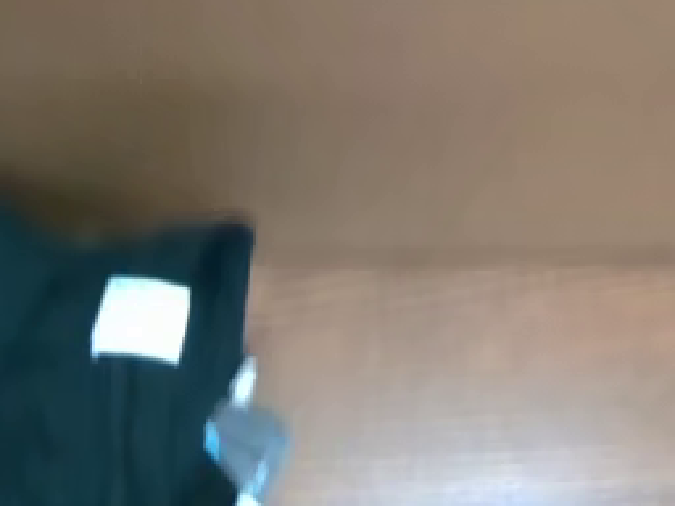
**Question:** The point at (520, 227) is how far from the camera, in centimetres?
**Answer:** ~54.4 cm.

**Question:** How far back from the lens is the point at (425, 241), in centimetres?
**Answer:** ~55.5 cm.

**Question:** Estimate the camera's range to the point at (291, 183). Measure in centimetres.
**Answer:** ~48.2 cm.

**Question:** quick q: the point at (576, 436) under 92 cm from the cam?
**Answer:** Yep.

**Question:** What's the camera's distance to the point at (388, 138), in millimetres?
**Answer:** ~443 mm.

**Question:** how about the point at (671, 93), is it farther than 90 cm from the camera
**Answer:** Nope.

